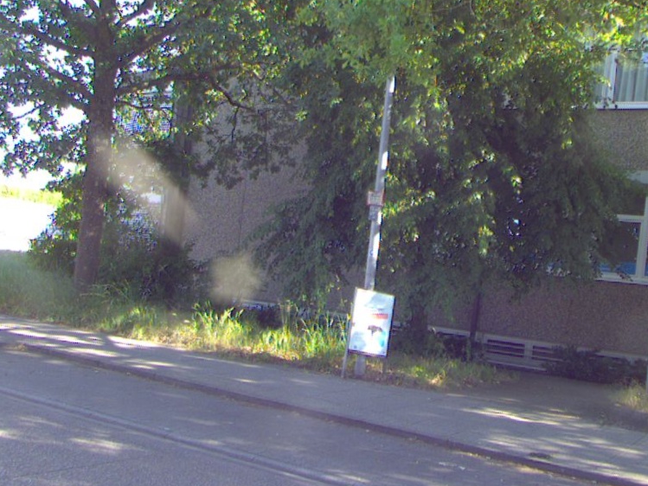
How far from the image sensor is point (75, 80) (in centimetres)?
2009

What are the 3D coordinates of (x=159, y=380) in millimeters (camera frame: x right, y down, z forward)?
(-2043, 1643, 10555)

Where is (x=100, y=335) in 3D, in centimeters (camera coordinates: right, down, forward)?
(-367, 146, 1402)

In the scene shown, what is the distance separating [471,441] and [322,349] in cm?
442

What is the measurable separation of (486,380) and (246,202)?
12286mm

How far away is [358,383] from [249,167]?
38.4ft

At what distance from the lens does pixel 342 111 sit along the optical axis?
44.5 ft

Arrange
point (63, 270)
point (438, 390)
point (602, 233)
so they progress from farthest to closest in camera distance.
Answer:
1. point (63, 270)
2. point (602, 233)
3. point (438, 390)

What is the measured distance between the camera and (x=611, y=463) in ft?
27.2

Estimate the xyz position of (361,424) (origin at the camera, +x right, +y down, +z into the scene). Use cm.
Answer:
(40, 187, 903)

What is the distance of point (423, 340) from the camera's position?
1599cm

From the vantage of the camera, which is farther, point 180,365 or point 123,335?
point 123,335

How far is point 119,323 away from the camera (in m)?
14.5

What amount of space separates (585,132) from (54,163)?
1327 cm

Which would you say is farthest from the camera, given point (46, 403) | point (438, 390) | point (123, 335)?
point (123, 335)

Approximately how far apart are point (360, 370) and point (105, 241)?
863cm

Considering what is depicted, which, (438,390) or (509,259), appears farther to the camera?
(509,259)

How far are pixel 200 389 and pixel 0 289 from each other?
25.0ft

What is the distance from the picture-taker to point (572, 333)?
19407mm

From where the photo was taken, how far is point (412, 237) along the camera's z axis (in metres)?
14.1

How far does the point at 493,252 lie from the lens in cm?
1506

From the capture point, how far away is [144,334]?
13791 mm

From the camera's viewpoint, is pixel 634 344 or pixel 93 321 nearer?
pixel 93 321
